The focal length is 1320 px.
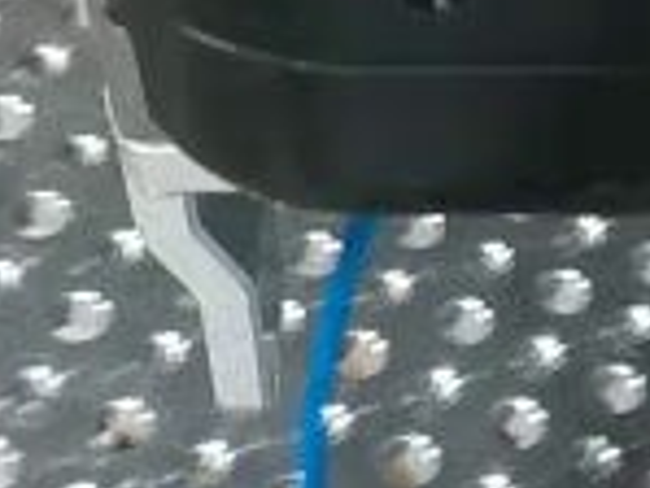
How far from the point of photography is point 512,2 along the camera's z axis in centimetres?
7.9

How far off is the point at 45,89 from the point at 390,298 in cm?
6.9

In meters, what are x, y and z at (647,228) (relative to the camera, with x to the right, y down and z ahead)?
(0.059, -0.003, 0.240)

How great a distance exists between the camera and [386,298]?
0.221m

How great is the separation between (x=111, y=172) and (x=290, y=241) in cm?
3.2

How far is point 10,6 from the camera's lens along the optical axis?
0.241 meters

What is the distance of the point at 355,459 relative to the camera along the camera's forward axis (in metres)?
0.204

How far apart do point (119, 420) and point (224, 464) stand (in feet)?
0.056

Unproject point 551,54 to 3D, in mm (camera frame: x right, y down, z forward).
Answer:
(14, -12, 82)

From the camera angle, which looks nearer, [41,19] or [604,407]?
[604,407]

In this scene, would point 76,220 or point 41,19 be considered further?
point 41,19

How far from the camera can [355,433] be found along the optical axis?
0.207 m

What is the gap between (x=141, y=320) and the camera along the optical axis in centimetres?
21.1

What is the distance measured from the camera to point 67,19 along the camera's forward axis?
0.792 ft

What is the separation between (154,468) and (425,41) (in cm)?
12.8

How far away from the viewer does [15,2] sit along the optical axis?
9.49 inches

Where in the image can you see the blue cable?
[316, 468]
